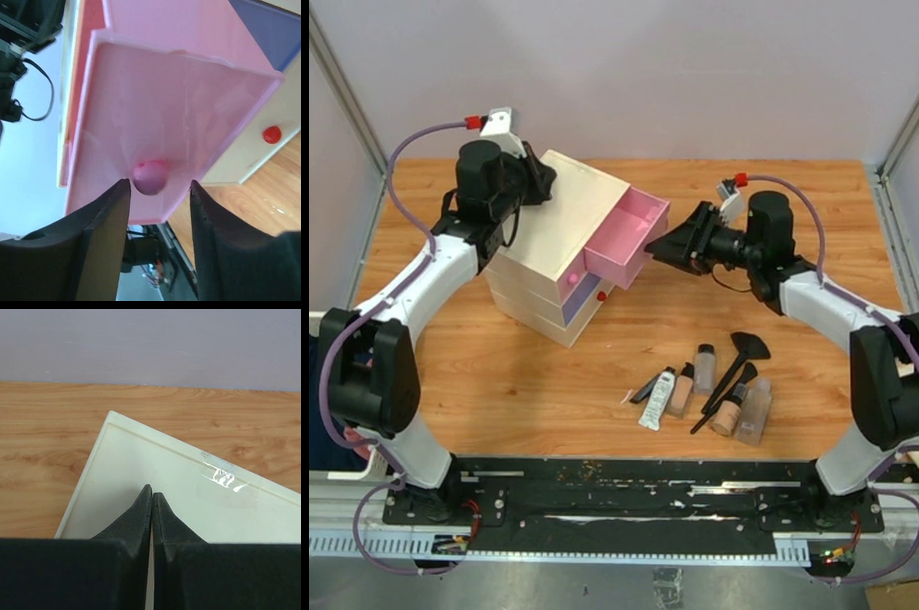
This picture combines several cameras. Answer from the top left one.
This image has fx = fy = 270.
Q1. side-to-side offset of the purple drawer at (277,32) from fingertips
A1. It comes to 8.0 centimeters to the right.

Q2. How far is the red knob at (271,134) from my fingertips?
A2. The red knob at (271,134) is 17.7 centimeters away.

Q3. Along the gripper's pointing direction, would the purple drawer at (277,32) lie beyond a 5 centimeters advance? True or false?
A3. true

